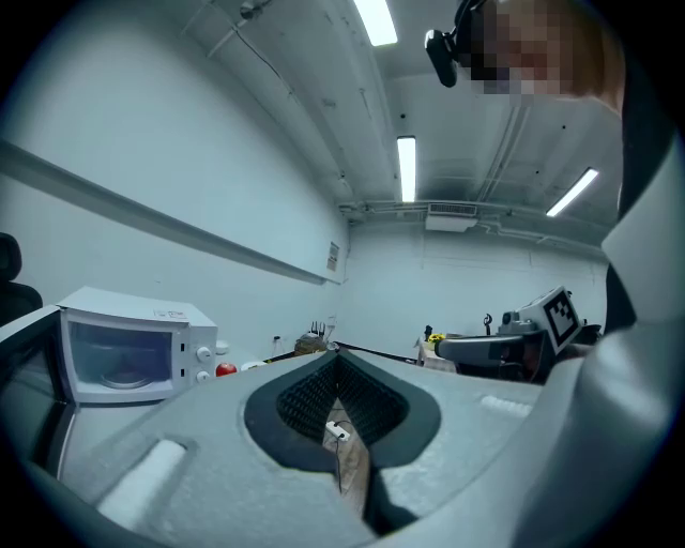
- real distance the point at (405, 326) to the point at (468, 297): 1468mm
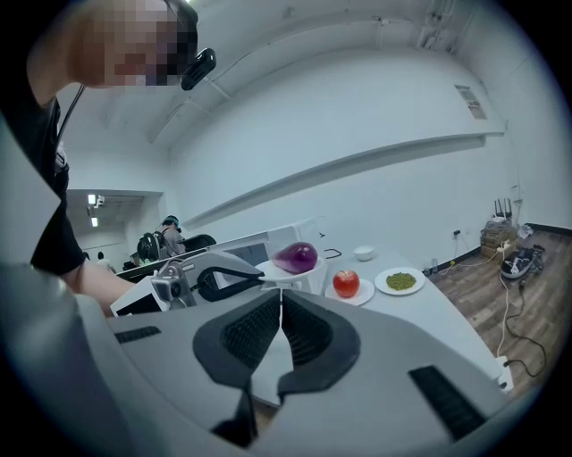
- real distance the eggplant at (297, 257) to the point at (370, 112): 1701mm
